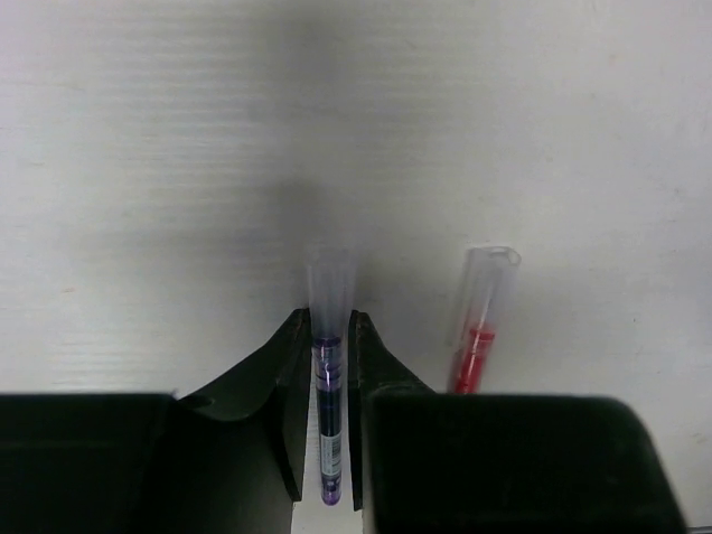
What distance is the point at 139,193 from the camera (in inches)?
4.71

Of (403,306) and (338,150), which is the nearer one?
(338,150)

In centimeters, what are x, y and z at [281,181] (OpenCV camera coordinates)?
(-2.1, -2.4, 12.2)

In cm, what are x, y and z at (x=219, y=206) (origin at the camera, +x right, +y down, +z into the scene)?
(-3.9, -1.7, 12.4)

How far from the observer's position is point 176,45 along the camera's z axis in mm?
100

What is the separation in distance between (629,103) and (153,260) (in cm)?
14.2

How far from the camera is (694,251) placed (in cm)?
15.1

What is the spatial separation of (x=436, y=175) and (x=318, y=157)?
0.110ft

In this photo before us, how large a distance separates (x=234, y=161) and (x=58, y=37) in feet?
0.152

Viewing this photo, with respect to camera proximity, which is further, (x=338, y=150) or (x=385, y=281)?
(x=385, y=281)

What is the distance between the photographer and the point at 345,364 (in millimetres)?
159

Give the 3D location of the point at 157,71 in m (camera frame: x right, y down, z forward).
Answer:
(-0.047, -0.046, 0.103)

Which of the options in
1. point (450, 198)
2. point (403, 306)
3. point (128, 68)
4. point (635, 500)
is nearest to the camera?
point (635, 500)

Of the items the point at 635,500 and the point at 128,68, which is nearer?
the point at 635,500

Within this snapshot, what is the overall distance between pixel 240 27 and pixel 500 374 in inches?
5.95

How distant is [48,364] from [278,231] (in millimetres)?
99

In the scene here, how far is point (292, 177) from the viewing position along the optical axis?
0.399 feet

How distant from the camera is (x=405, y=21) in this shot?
10.3 centimetres

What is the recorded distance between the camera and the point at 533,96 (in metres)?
0.115

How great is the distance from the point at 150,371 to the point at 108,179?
7.5 cm

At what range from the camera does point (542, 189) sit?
0.431 ft

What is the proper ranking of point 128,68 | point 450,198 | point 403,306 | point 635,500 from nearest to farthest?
point 635,500 → point 128,68 → point 450,198 → point 403,306

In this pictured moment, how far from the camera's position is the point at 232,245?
0.132 m
